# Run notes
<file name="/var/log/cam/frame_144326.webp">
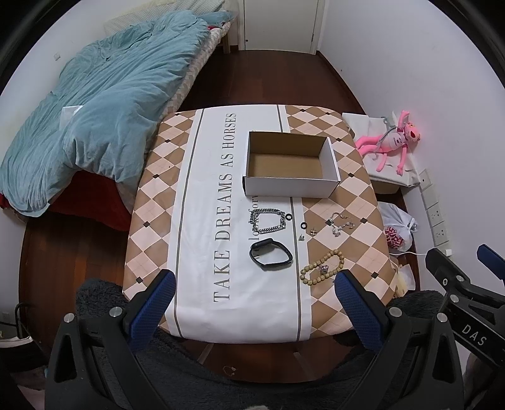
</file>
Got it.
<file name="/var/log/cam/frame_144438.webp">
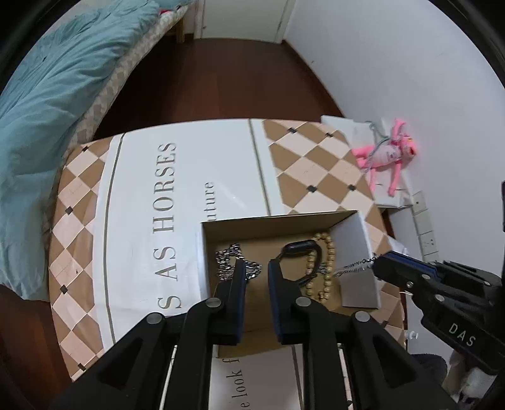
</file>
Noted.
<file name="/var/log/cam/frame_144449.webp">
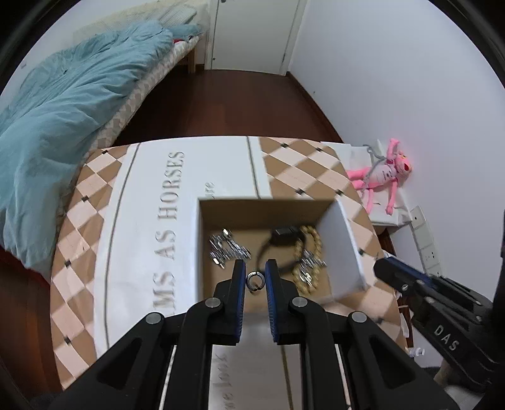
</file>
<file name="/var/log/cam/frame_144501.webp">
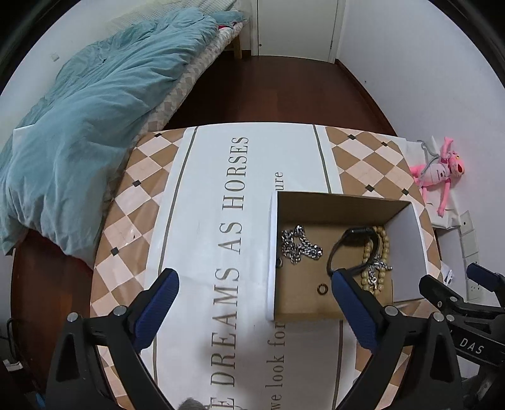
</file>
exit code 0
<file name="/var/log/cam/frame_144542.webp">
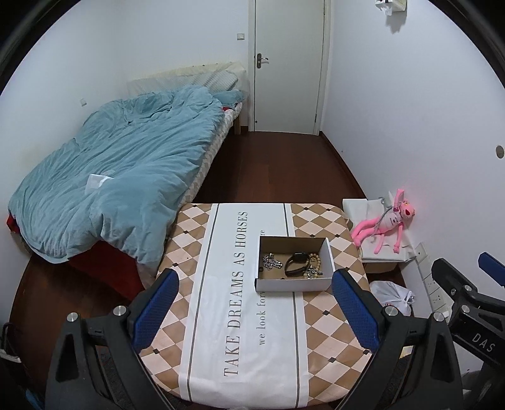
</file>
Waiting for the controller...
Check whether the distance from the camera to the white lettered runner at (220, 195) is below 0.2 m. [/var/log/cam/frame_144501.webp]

no

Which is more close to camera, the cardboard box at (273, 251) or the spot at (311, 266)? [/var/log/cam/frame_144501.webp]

The closer one is the cardboard box at (273, 251).

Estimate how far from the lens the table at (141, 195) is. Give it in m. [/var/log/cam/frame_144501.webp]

About 0.268 m from the camera.

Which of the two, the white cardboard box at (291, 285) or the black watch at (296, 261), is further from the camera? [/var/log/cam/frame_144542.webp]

I think the black watch.

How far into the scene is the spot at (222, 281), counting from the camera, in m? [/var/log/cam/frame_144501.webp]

The camera is 0.213 m from the spot at (222, 281).

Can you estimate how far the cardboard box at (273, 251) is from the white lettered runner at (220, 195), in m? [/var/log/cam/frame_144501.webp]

About 0.136 m.

